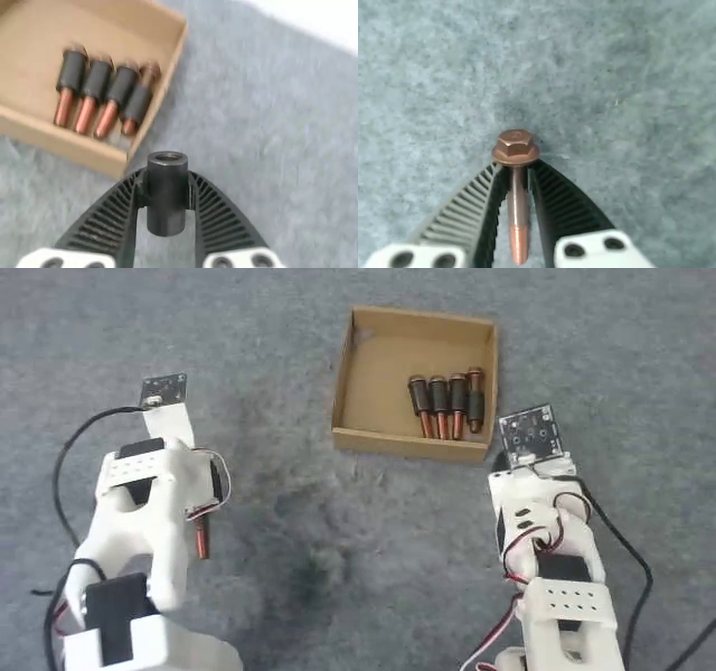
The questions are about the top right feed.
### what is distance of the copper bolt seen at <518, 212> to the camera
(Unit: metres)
0.121

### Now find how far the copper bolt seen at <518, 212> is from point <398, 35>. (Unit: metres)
0.096

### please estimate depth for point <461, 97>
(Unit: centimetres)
12.0

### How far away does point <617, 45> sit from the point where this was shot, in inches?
4.4

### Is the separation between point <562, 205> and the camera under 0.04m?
No.

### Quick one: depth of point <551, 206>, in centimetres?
9.3

